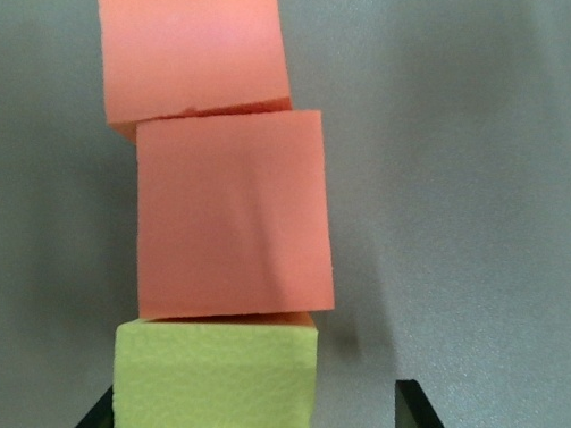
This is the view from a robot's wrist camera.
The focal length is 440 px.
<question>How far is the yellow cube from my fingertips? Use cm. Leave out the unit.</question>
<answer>4.5</answer>
